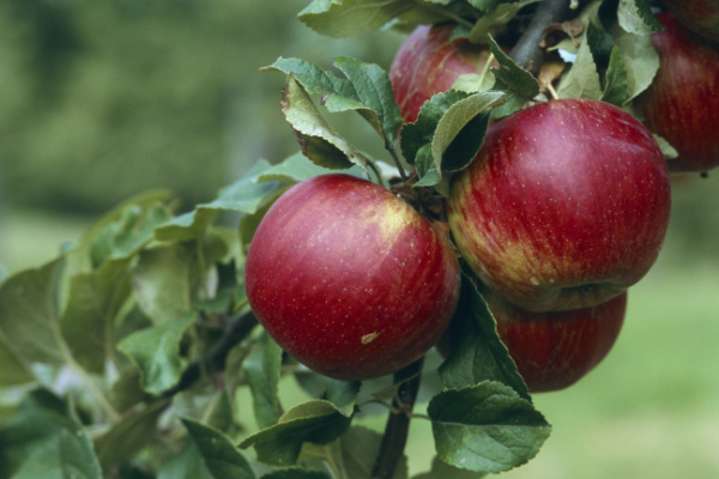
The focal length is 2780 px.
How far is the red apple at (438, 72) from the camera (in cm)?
94.2
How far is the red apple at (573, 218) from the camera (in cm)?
88.1
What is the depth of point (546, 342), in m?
0.923
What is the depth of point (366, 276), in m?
0.881
